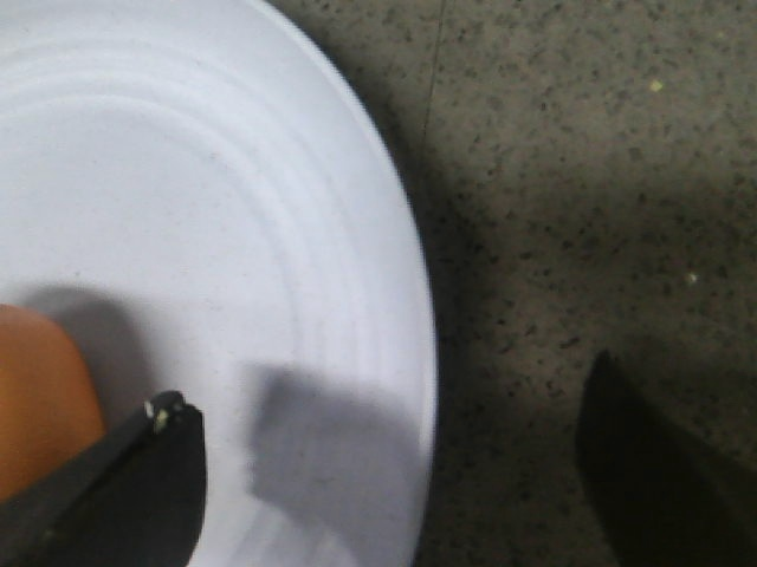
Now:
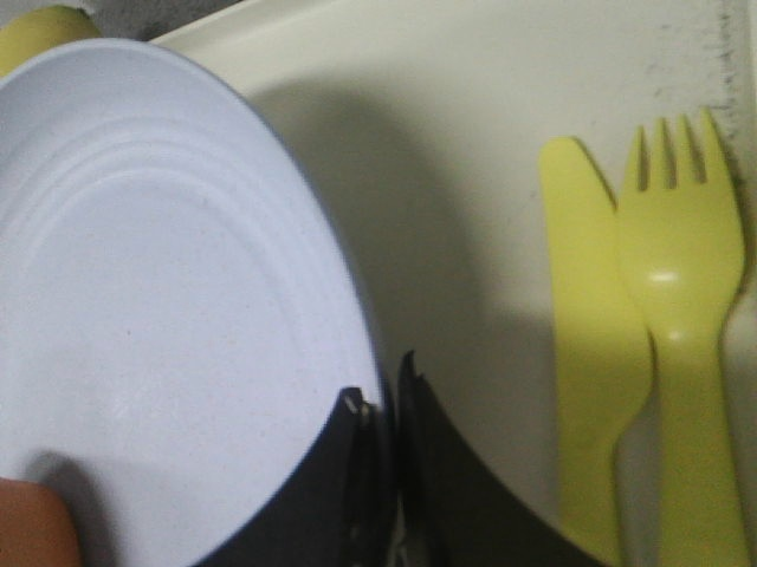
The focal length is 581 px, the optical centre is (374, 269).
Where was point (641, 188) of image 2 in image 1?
out of view
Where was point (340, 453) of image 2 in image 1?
on the gripper
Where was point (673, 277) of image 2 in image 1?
out of view
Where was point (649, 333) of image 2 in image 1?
out of view
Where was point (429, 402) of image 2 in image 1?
on the gripper
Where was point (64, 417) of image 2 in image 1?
out of view
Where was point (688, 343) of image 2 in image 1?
out of view
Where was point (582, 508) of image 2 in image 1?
out of view
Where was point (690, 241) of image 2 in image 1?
out of view
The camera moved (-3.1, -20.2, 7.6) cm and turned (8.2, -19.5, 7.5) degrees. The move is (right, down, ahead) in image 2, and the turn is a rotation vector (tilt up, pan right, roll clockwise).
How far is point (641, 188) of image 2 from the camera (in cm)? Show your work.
Match in image 1: out of view, so can't triangulate
Estimated depth ≈ 14.2 cm
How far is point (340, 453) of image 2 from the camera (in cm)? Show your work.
Match in image 1: it moves with the camera, so can't triangulate
Estimated depth ≈ 8.6 cm
